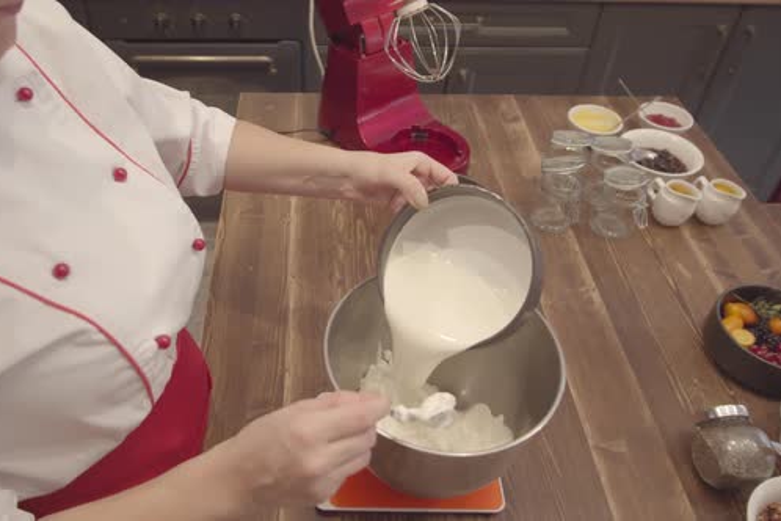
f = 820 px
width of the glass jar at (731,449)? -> 6.8 cm
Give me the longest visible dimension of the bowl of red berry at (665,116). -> 8.5 cm
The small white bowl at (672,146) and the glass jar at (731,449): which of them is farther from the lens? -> the small white bowl
